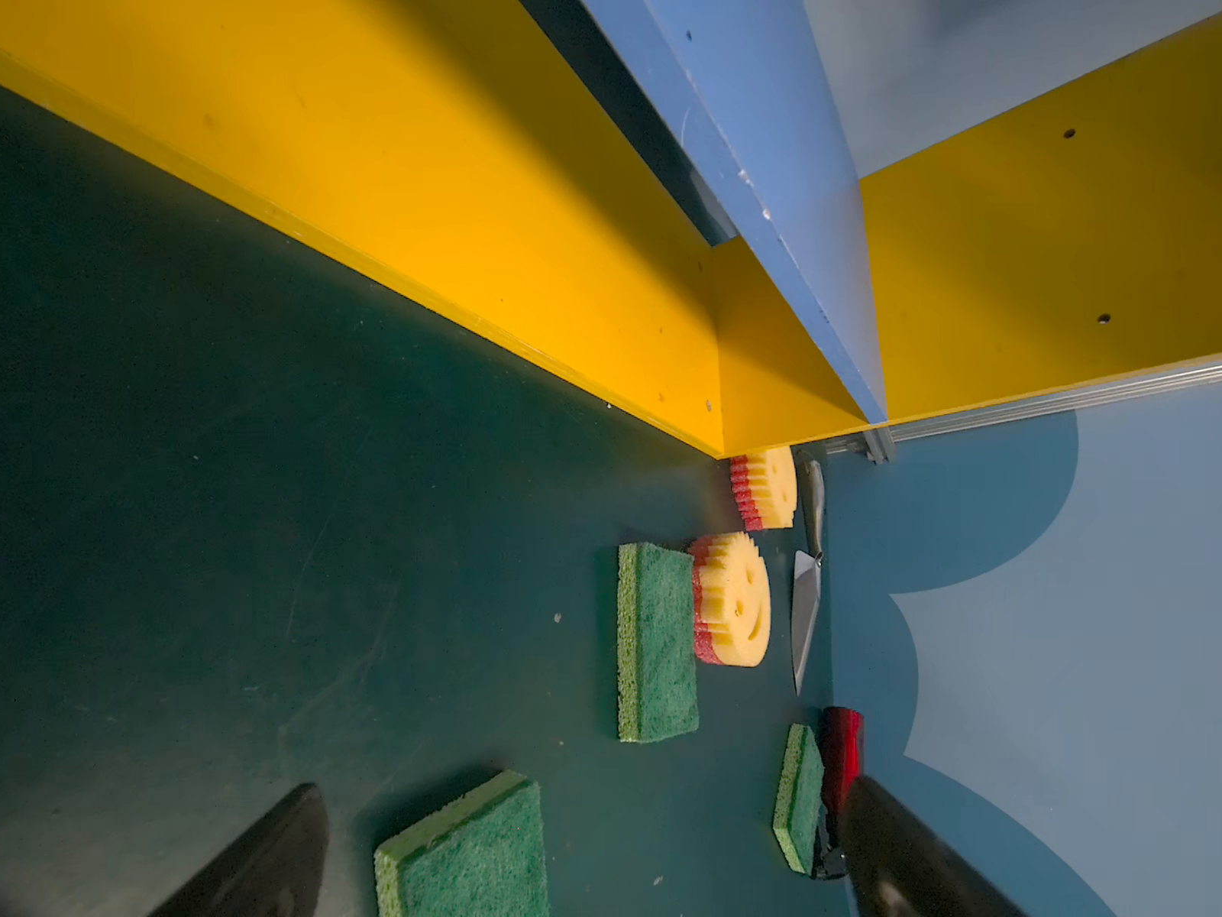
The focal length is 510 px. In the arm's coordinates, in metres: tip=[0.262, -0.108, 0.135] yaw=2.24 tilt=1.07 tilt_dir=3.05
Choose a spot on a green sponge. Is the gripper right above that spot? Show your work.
Green sponge: at (464, 864)
Where the gripper would land: (270, 733)
Error right in the image ≈ 0.068 m
Error up in the image ≈ -0.051 m
Image right, in the arm's axes = (cos(yaw), sin(yaw)) = (cos(2.24), sin(2.24)) = (-0.620, 0.784)
Image up, in the arm's axes = (-sin(yaw), cos(yaw)) = (-0.784, -0.620)
Move = error right × image right + error up × image up = 0.068 × (-0.620, 0.784) + (-0.051) × (-0.784, -0.620) = (-0.002, 0.085) m
Goal = tip + move = (0.262, -0.108) + (-0.002, 0.085) = (0.260, -0.023) m
Length of the move = √((-0.002)² + 0.085²) = 0.085 m
Lined up (within 0.02 m)? 0.085 ≥ 0.02, so no
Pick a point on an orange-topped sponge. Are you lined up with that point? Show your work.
Orange-topped sponge: at (764, 479)
Where the gripper would land: (270, 733)
Error right in the image ≈ 0.403 m
Error up in the image ≈ 0.163 m
Image right, in the arm's axes = (cos(yaw), sin(yaw)) = (cos(2.24), sin(2.24)) = (-0.620, 0.784)
Image up, in the arm's axes = (-sin(yaw), cos(yaw)) = (-0.784, -0.620)
Move = error right × image right + error up × image up = 0.403 × (-0.620, 0.784) + 0.163 × (-0.784, -0.620) = (-0.378, 0.215) m
Goal = tip + move = (0.262, -0.108) + (-0.378, 0.215) = (-0.116, 0.107) m
Length of the move = √((-0.378)² + 0.215²) = 0.435 m
Lined up (within 0.02 m)? 0.435 ≥ 0.02, so no
